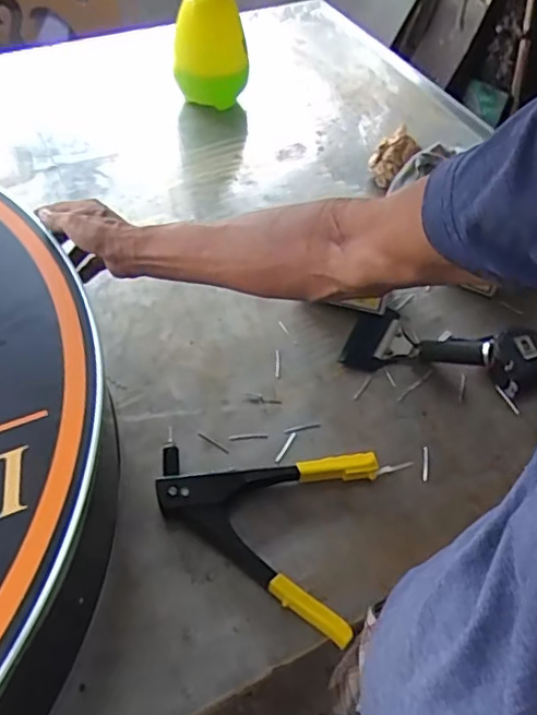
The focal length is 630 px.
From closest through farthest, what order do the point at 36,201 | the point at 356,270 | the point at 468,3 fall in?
the point at 356,270, the point at 36,201, the point at 468,3

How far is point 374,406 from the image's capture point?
761 millimetres

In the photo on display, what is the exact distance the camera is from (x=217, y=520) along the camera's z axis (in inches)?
25.21

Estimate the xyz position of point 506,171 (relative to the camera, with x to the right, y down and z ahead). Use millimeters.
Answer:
(126, -98, 333)

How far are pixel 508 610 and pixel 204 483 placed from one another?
1.233ft

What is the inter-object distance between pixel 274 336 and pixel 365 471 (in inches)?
8.85

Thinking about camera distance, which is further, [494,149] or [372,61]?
[372,61]

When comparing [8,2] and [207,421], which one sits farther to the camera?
[8,2]

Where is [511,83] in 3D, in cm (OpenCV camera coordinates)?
(74.1, -83.5, 191.5)

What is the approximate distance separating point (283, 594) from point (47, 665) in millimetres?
217

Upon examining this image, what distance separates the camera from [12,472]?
0.51 m

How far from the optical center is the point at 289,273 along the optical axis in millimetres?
528

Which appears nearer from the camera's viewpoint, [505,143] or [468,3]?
[505,143]

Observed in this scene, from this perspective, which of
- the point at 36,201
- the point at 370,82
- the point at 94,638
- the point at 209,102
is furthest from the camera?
the point at 370,82

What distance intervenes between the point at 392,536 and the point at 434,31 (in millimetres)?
1896

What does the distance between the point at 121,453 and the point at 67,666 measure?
21.7 cm

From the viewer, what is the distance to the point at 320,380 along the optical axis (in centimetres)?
78.1

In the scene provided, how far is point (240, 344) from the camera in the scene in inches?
31.96

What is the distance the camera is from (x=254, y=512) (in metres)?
0.67

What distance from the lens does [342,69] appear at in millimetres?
1346

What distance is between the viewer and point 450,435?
29.21 inches

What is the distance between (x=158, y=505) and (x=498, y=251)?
0.45m

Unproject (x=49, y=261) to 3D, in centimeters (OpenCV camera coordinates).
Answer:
(-22.2, -9.7, 63.7)
